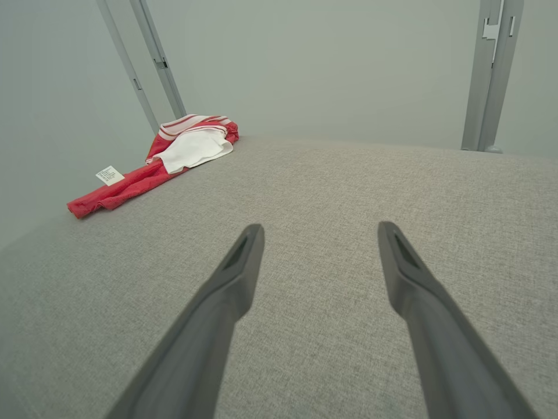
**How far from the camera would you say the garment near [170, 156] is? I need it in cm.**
48.2 centimetres

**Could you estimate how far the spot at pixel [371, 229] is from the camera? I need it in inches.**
10.3 inches

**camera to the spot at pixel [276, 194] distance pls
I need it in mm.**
353 millimetres

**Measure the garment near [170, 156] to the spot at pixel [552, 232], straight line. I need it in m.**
0.494 metres

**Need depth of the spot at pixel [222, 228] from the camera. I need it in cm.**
32.1 centimetres

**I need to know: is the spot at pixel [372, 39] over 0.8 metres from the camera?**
nope

